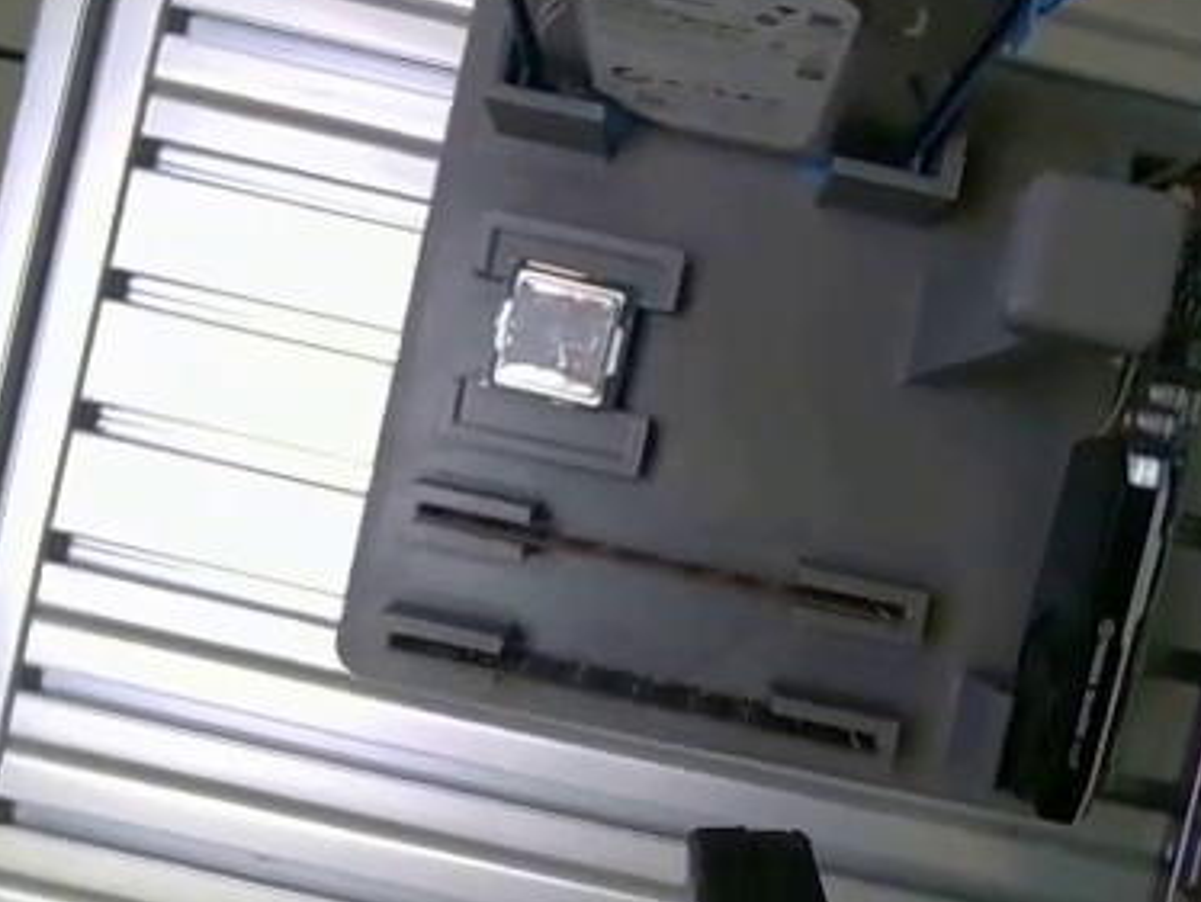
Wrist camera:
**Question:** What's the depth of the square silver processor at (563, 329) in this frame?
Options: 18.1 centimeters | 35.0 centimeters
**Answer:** 35.0 centimeters

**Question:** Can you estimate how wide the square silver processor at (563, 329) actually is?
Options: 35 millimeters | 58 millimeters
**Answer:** 35 millimeters

